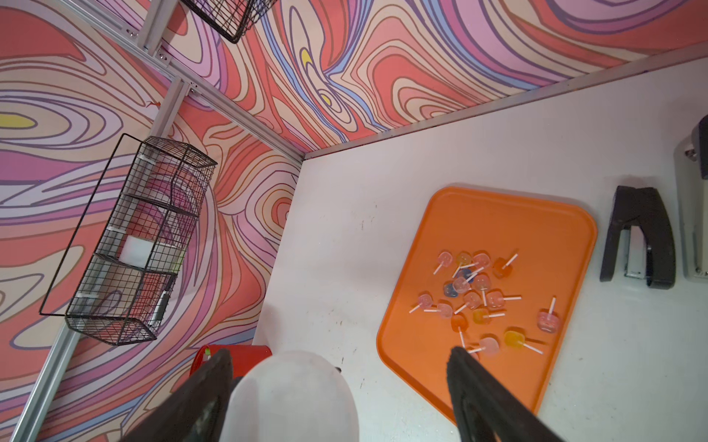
### If the pink lollipop at (424, 300) and the black stapler at (628, 215) were slid sideways until both sat on one line of sight from the camera, which would block the view of the other, the black stapler at (628, 215) or the pink lollipop at (424, 300)?
The black stapler

### When adding a border on one side to centre the black stapler at (628, 215), which side is left without a border, right or left?
Left

### Which vertical edge of the picture, left or right, is nearest to the orange tray at (470, 221)?
Right

### To bring the pink lollipop at (424, 300) toward the black stapler at (628, 215), should the gripper drag it rightward in the image?
Yes

### Does a band rising from the image's bottom edge touch the black stapler at (628, 215) before it touches the pink lollipop at (424, 300)?
No

